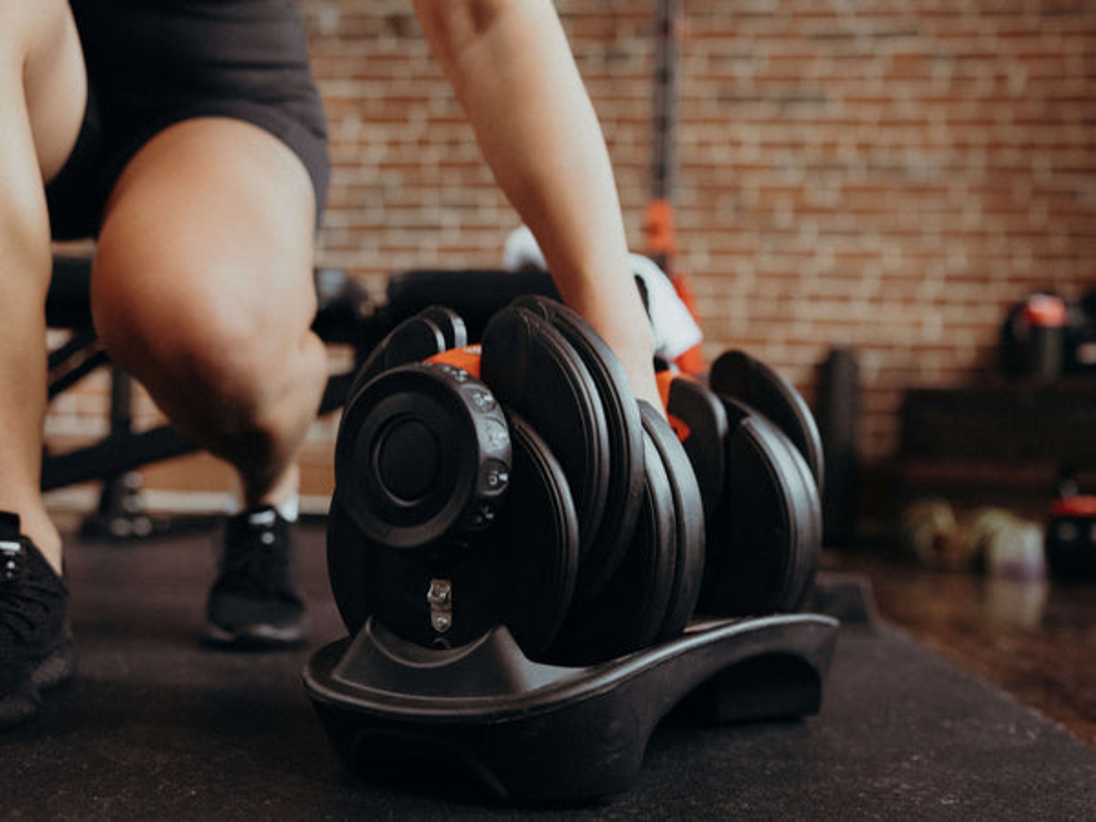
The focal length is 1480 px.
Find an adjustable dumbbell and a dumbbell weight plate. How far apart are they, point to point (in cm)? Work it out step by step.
Adjustable dumbbell: at (556, 497), depth ≈ 89.8 cm
Dumbbell weight plate: at (616, 435), depth ≈ 91.3 cm
Difference in the image plane ≈ 5.3 cm
Depth difference = 91.3 − 89.8 = 1.5 cm
Total distance = √(difference in the image plane² + depth difference²) = √(5.3² + 1.5²) = 5.5 cm
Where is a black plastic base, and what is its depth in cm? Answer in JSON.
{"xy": [554, 702], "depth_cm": 90.4}
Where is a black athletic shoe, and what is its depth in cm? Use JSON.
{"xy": [256, 585], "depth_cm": 140.1}
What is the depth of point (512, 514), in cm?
91.5
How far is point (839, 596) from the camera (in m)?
1.651
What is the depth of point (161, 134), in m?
1.335
